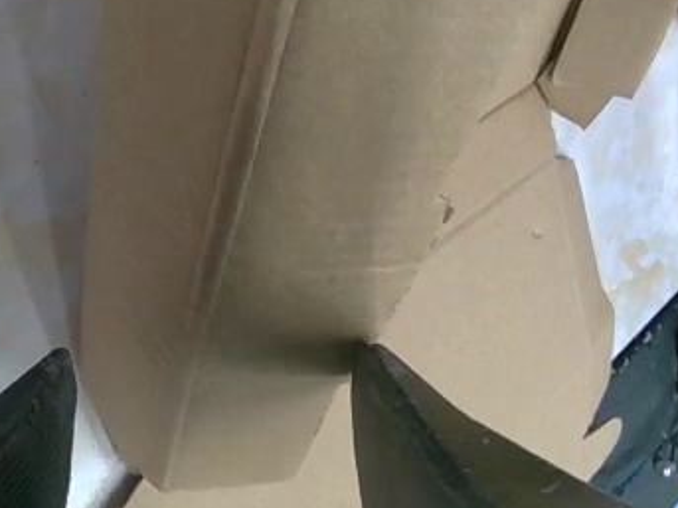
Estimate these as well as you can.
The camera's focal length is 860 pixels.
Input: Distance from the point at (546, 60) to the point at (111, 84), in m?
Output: About 0.208 m apart.
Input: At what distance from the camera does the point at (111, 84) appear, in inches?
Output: Estimated at 5.1 in.
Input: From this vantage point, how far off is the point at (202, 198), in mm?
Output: 118 mm, roughly.
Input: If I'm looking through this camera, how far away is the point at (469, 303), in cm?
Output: 30.6 cm, roughly.
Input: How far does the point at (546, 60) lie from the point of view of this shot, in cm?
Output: 30.4 cm from the camera.
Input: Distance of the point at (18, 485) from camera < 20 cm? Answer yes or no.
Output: Yes.
